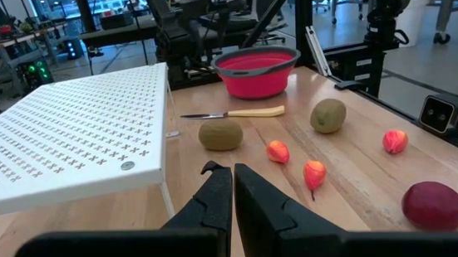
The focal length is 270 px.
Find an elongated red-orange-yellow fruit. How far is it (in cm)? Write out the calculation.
Pixel: (278, 152)
Edge pixels: (266, 151), (288, 151)
Span in pixels = 288 - 266 = 22 px
Physical span ~ 3.1 cm
Distance from the camera = focal length * physical span / span in pixels = 270 * 3.1 / 22 = 38.0 cm
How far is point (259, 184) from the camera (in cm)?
8.5
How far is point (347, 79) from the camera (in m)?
0.800
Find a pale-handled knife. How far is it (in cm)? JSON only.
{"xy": [268, 112], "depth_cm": 51.8}
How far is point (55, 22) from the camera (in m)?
4.813
